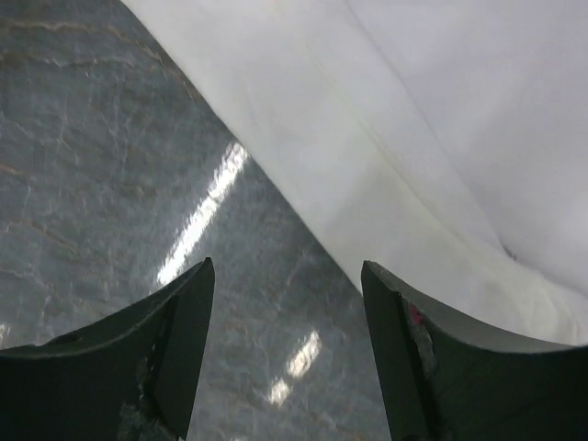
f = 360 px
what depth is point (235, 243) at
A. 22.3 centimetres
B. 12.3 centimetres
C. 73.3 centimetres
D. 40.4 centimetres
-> A.
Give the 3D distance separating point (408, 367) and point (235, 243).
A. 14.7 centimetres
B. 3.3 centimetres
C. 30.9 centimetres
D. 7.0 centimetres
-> A.
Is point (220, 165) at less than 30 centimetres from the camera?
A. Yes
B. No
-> A.
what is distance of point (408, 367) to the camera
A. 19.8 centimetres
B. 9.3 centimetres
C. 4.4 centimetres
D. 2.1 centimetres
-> B.
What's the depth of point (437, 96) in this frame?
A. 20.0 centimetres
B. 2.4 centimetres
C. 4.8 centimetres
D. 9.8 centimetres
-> A.
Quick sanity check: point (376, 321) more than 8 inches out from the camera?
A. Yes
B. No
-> B.
